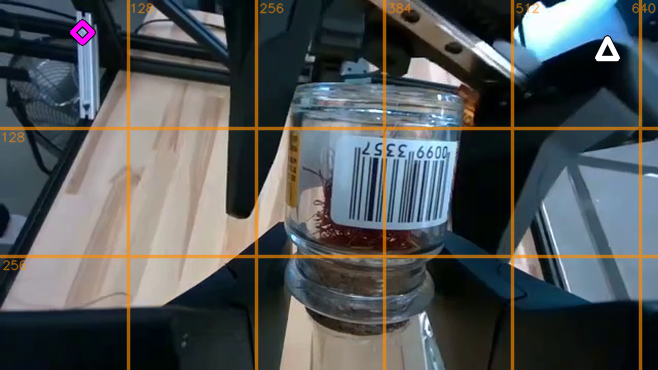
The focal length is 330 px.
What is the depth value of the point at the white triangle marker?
11.6 centimetres.
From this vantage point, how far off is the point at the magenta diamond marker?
49.0 centimetres.
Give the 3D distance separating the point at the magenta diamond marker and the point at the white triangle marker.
61.7 centimetres.
